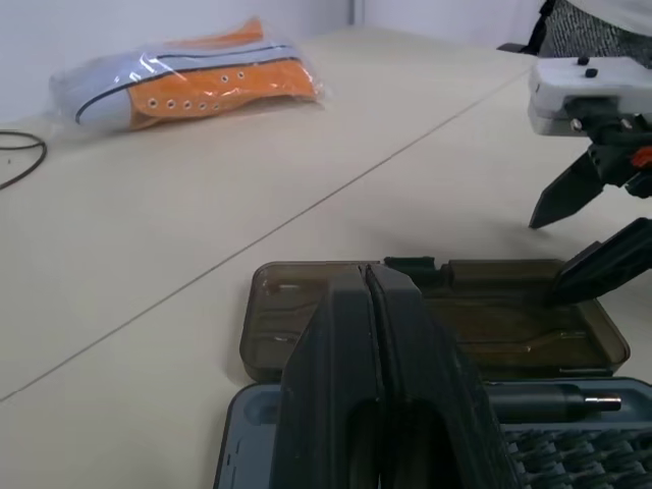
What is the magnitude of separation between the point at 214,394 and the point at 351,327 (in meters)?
0.156

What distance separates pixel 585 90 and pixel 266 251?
20.3 centimetres

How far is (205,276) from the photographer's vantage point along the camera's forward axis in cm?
26.2

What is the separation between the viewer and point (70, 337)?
226mm

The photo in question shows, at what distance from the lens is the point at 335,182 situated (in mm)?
349

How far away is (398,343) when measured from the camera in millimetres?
63

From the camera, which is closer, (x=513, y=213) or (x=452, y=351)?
(x=452, y=351)

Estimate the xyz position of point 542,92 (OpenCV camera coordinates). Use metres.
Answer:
(0.105, -0.075, 0.191)

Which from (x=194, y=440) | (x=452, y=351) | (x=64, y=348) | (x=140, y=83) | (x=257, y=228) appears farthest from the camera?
(x=140, y=83)

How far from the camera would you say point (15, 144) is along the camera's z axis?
1.352ft

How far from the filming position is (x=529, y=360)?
0.676 feet

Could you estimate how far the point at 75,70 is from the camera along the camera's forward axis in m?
0.392

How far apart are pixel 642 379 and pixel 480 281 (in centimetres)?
9.2

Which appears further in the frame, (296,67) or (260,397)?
(296,67)

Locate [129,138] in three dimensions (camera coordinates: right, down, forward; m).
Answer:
(-0.204, -0.116, 0.419)

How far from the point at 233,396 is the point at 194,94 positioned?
0.329 meters

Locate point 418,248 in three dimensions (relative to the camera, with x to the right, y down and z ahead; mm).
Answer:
(65, 0, 278)

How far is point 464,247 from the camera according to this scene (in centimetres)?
27.8

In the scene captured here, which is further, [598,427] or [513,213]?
[513,213]

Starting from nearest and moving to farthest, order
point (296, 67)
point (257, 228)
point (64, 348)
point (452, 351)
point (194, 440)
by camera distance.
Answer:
point (452, 351) < point (194, 440) < point (64, 348) < point (257, 228) < point (296, 67)

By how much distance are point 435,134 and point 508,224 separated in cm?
16.4

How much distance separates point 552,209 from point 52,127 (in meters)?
0.498

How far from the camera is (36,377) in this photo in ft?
0.677
